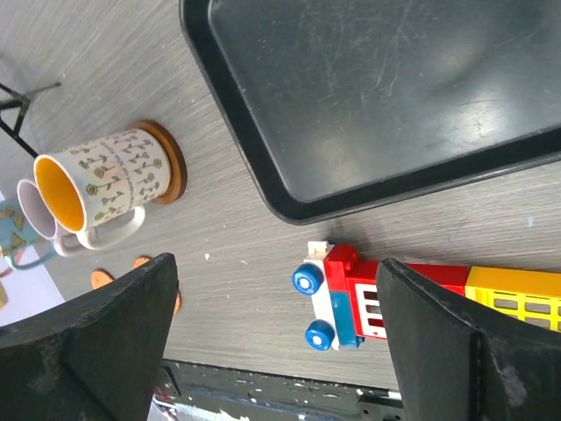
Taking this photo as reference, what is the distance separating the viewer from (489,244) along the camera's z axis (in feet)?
0.97

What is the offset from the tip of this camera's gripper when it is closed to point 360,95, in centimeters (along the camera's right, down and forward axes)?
(6.7, -11.3, 15.7)

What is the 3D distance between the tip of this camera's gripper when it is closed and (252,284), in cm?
34.3

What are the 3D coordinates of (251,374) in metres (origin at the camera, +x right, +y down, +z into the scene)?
(-0.044, 0.249, 0.569)

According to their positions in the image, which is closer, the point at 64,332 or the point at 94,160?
the point at 64,332

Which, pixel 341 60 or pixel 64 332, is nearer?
pixel 64 332

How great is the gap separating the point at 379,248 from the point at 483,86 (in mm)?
162

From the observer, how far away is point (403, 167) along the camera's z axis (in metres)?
0.31

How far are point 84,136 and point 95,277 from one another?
298 mm

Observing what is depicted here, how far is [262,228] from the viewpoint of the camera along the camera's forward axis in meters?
0.43

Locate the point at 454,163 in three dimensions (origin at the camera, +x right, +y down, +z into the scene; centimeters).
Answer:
(13.0, -3.5, 28.2)

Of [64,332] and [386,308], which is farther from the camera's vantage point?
[386,308]

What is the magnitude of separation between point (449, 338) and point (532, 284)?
236 mm

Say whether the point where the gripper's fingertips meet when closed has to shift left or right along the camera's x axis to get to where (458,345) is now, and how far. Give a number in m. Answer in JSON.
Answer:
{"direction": "right", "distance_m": 0.040}

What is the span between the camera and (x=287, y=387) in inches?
20.82

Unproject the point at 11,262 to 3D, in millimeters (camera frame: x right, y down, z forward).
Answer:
(-458, 89, 644)

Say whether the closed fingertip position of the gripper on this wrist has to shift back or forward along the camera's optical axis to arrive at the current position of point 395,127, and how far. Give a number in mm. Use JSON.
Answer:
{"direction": "forward", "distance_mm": 152}

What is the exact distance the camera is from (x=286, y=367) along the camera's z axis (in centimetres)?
51.2

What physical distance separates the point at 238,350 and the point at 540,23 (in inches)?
20.16

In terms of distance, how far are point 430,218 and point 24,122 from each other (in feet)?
2.21

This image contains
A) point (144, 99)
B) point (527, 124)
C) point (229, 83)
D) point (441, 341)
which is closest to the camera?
point (441, 341)

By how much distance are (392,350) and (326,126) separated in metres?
0.24

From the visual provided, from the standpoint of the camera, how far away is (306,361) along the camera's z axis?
1.586 feet

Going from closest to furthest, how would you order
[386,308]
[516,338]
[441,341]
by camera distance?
1. [516,338]
2. [441,341]
3. [386,308]

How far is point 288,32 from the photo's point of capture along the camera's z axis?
0.32 meters

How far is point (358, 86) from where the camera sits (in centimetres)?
30.4

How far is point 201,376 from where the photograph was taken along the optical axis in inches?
26.04
